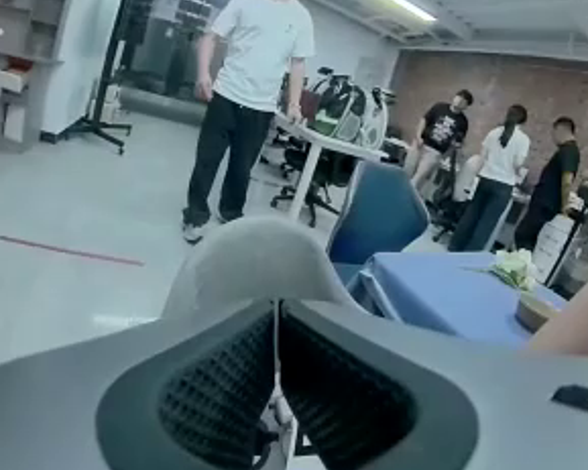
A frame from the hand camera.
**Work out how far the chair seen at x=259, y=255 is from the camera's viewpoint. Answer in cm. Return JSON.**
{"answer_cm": 40.6}

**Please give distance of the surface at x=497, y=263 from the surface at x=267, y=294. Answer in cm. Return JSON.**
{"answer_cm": 88.6}

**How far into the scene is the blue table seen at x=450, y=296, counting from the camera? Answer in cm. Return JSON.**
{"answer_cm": 72.1}

